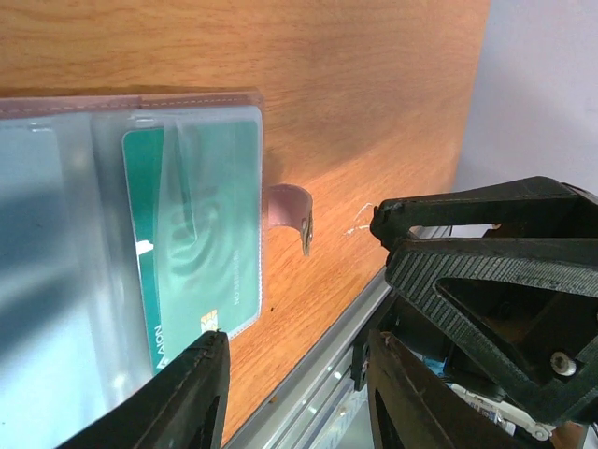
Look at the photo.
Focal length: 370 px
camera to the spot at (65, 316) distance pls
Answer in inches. 3.9 in.
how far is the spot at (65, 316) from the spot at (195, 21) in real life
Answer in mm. 97 mm.
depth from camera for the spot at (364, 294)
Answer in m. 0.342 m.
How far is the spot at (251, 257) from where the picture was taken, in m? 0.160 m.
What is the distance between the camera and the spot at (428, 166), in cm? 42.3 cm.
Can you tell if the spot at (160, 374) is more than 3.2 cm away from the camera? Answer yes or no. Yes.
